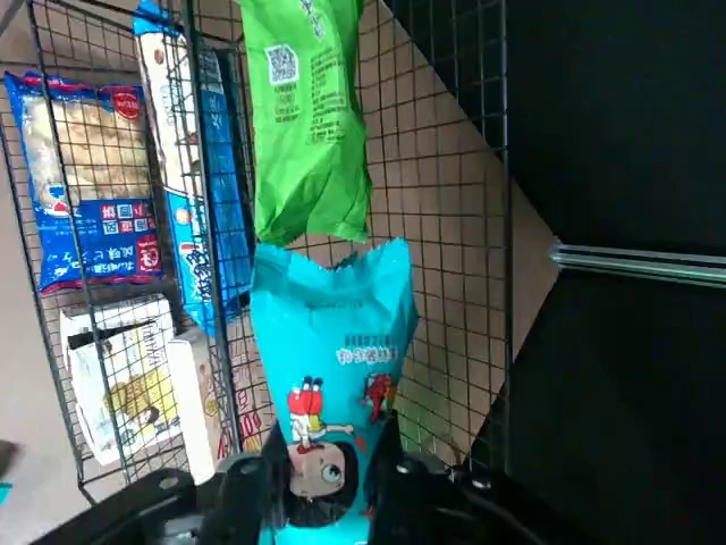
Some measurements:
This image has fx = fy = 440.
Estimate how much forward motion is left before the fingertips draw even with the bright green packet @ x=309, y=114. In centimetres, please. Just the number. 3.5
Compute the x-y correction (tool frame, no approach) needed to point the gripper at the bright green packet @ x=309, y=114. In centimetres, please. left by 1.4, then up by 11.6
